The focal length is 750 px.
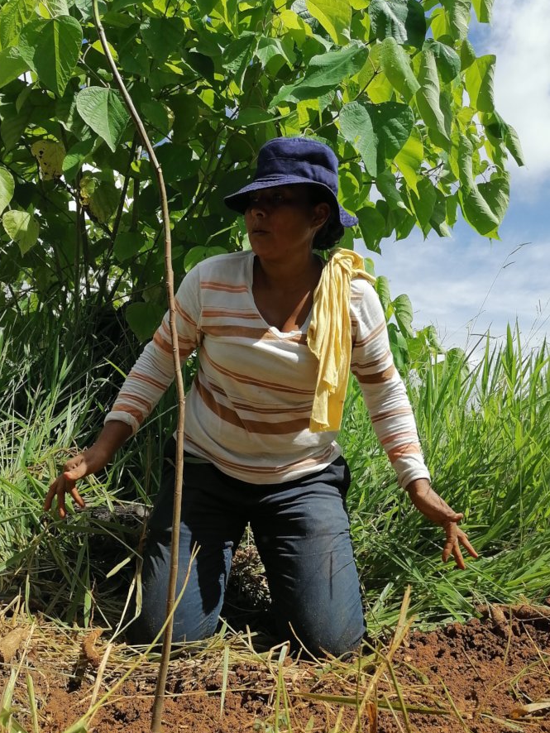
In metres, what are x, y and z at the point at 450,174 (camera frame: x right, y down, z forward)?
(0.60, -0.65, 2.56)

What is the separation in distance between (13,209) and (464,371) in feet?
5.69

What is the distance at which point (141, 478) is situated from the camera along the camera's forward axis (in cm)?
246

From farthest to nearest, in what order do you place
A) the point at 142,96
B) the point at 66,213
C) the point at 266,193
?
the point at 66,213 → the point at 142,96 → the point at 266,193

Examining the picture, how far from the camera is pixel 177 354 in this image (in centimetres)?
100

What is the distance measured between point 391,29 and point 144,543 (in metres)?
1.52

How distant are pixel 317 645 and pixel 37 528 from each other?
2.77ft

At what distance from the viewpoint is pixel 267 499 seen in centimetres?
202

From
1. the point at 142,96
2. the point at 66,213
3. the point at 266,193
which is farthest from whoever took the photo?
the point at 66,213

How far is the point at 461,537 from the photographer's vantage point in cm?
176

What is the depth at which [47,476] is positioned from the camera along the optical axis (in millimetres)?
2223

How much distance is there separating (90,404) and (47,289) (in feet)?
1.61

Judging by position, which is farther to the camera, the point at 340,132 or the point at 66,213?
the point at 66,213

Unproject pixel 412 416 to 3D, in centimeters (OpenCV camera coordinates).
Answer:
(36, 13, 198)

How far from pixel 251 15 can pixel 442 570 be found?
1.69m

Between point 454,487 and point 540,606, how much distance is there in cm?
41

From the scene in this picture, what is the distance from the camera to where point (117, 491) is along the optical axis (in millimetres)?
2347

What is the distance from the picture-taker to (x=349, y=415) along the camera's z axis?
2593mm

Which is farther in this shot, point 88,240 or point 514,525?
point 88,240

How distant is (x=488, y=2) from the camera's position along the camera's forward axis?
84.2 inches

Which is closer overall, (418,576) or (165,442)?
(418,576)

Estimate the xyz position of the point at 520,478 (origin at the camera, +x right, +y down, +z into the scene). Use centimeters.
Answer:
(75, 34, 229)

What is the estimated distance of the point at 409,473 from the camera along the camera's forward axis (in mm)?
1892
